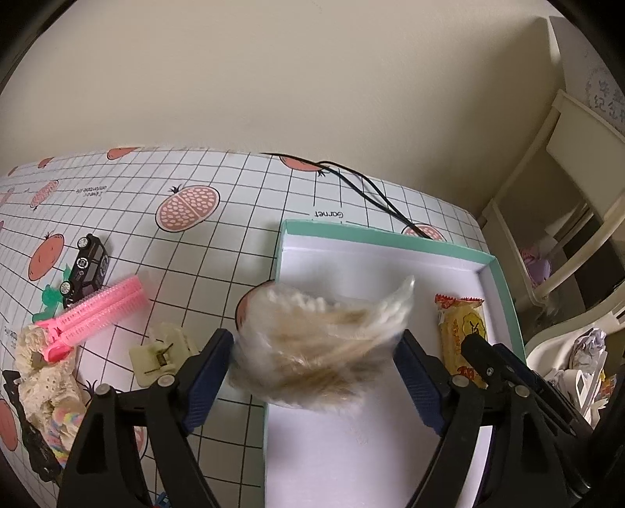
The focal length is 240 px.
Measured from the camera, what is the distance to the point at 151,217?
0.648 ft

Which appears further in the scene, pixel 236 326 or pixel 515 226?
pixel 515 226

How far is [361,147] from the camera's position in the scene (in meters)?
0.328

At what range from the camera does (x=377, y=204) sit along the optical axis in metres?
0.260

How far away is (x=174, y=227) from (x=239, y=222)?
2.50 inches

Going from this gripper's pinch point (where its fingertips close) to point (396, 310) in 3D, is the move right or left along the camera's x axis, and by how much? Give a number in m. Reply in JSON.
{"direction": "right", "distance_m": 0.035}

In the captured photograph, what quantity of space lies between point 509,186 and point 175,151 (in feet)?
1.764

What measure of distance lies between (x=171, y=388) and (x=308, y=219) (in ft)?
0.634

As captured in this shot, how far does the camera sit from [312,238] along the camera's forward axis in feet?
0.635

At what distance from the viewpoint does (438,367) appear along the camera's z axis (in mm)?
77

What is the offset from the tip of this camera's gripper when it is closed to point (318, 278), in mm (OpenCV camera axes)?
(6, -27, 59)

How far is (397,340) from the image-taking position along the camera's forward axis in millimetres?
94

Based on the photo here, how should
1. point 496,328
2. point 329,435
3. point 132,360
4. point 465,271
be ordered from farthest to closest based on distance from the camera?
1. point 465,271
2. point 496,328
3. point 329,435
4. point 132,360

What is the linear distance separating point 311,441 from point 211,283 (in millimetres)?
135

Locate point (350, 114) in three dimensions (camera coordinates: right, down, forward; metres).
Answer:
(0.055, -0.219, 0.286)

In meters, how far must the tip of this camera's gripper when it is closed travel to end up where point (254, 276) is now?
0.076

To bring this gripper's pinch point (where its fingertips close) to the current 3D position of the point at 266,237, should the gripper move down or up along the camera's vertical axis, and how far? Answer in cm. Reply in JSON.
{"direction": "up", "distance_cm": 6.3}

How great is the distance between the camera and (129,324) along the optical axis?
141 mm

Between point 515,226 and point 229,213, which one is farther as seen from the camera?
point 515,226

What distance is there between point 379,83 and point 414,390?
0.340 m

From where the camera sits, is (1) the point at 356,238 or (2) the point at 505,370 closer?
(2) the point at 505,370

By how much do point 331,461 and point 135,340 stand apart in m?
0.160

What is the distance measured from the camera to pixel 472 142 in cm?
27.7

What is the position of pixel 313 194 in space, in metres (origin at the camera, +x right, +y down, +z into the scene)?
(0.002, -0.081, 0.252)

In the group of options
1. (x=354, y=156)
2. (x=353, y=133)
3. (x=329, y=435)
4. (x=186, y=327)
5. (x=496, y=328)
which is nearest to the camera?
(x=329, y=435)

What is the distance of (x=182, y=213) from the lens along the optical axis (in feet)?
0.679

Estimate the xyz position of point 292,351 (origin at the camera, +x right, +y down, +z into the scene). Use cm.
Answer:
(-0.7, 3.1, 8.7)
